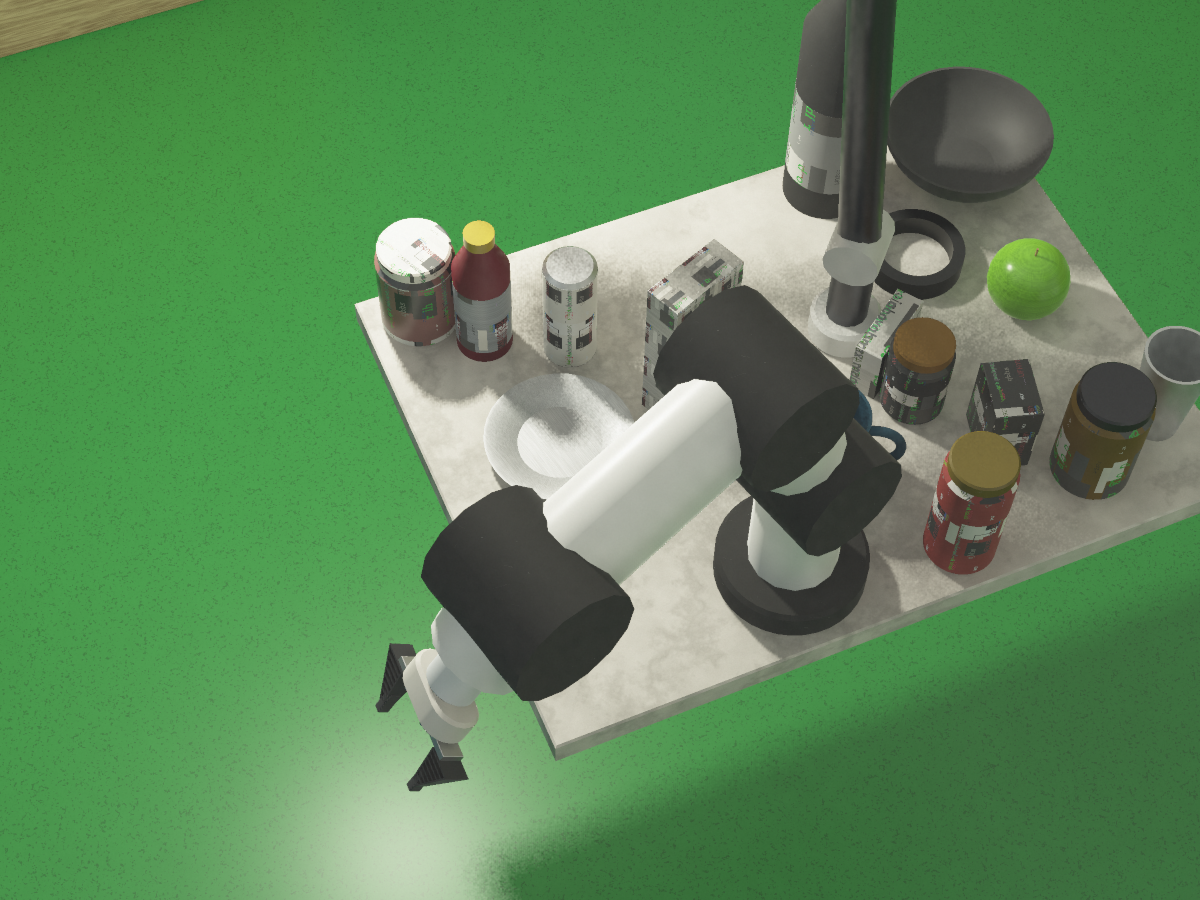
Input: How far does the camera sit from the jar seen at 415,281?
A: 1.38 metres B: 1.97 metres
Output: B
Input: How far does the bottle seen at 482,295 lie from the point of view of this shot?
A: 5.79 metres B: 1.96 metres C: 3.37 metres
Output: B
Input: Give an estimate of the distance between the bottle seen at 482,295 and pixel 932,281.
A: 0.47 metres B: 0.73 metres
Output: A
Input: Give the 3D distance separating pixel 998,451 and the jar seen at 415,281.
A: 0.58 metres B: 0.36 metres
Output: A
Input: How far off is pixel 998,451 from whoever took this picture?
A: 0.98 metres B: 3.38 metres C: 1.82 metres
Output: C
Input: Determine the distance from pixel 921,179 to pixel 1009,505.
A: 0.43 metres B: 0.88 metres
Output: A
